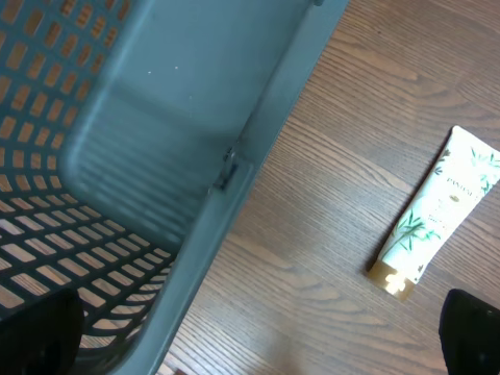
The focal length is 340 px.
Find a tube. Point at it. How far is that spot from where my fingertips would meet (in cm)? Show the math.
Where the fingertips would meet: pixel (253, 308), depth ≈ 9.5 cm
Tube: pixel (471, 166), depth ≈ 39.1 cm
Forward = object depth − fingertip depth = 39.1 − 9.5 = 29.6 cm
Right of the fingertips ≈ 25.0 cm
Down from the fingertips ≈ -6.0 cm
Distance = √(forward² + right² + down²) = √(29.6² + 25.0² + (-6.0)²) = 39.2 cm
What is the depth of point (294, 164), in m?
0.434
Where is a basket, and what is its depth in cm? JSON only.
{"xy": [107, 103], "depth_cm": 46.4}
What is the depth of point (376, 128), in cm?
42.3
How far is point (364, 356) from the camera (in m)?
0.416
